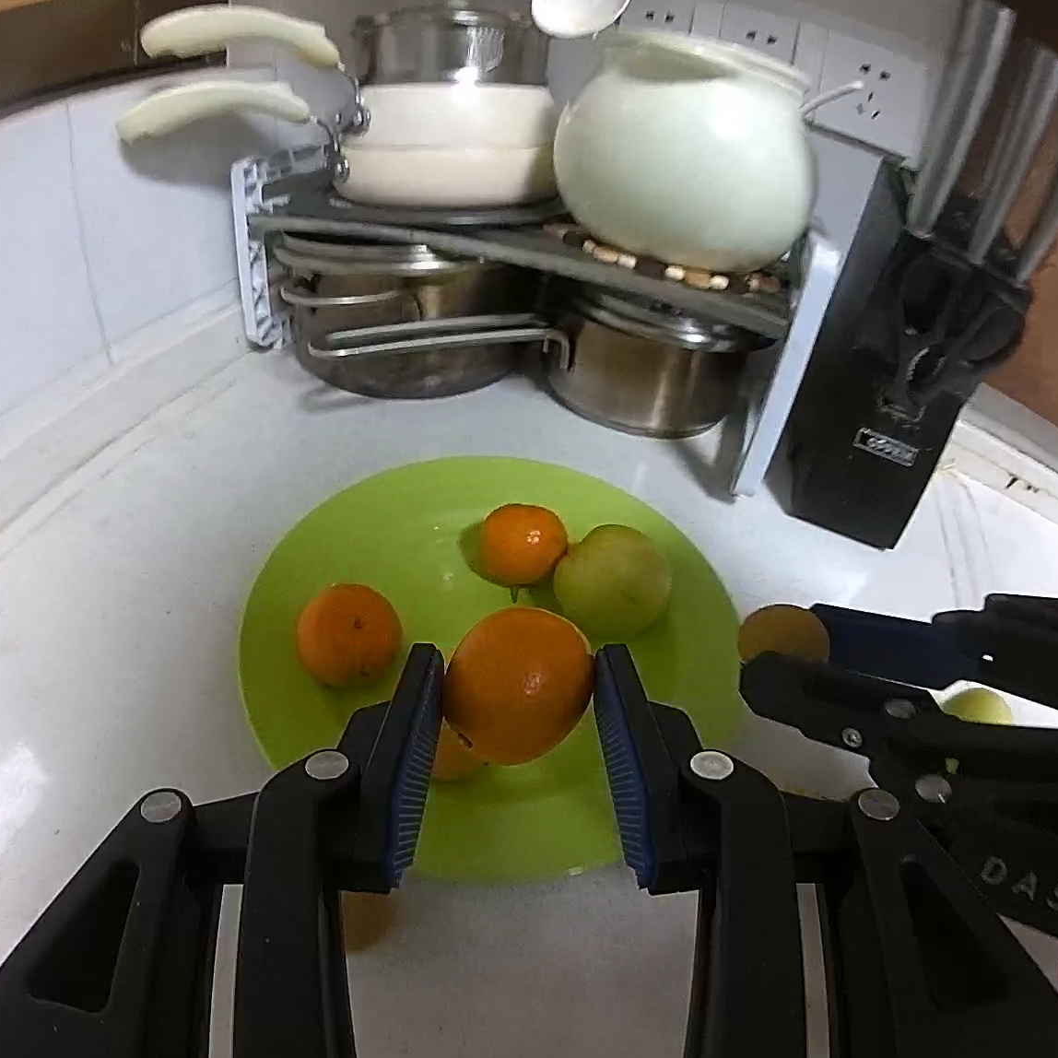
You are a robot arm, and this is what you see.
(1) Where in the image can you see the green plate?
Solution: (358, 535)
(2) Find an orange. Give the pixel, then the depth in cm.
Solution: (519, 685), 11 cm
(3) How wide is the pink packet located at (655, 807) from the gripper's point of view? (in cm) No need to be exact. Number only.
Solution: No pink packet in this image
